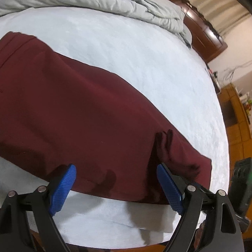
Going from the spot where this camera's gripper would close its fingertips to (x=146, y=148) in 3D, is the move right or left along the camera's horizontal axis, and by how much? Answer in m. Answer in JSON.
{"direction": "right", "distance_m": 0.047}

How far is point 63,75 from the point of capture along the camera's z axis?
0.502 feet

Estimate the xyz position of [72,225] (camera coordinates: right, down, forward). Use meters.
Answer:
(-0.071, 0.138, 0.108)

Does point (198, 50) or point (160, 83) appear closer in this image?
point (160, 83)

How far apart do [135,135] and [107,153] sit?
5.8 centimetres

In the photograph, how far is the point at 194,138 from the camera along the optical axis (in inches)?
13.49

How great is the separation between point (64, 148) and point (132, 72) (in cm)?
24.0

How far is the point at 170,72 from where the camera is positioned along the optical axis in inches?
16.36

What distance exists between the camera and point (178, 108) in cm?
33.8

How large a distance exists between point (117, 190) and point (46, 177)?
0.100 m

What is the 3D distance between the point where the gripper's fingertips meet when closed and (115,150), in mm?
40

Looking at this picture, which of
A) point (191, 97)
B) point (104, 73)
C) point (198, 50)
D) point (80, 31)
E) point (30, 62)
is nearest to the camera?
point (30, 62)

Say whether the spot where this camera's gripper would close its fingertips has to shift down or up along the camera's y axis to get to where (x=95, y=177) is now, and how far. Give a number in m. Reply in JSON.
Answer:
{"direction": "down", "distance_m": 0.028}

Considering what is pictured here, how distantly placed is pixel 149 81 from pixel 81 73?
0.188 m

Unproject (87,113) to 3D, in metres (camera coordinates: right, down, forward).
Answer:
(-0.053, -0.017, 0.160)

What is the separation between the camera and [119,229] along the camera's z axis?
140mm

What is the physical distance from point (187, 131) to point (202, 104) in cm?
29.1

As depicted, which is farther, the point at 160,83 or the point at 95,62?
the point at 160,83

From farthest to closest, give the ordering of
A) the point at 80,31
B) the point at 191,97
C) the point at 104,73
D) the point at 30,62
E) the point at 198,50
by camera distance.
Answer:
1. the point at 198,50
2. the point at 191,97
3. the point at 80,31
4. the point at 104,73
5. the point at 30,62

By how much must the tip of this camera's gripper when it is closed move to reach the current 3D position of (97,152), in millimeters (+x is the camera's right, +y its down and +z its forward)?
(-27, -5, 24)

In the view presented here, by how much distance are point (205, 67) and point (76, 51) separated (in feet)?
4.950

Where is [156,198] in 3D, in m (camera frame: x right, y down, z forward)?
(0.060, 0.132, 0.188)

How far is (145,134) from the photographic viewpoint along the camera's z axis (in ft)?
0.672

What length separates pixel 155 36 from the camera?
0.541m

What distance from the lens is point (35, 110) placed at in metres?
0.120

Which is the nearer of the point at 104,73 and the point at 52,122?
the point at 52,122

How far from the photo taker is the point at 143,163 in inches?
7.46
